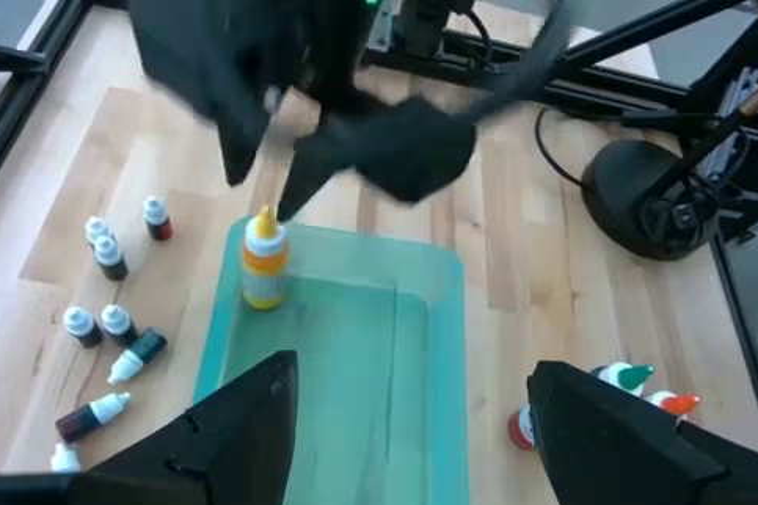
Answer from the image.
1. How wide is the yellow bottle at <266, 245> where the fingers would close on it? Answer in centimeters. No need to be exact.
3
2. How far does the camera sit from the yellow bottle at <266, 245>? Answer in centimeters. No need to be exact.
35
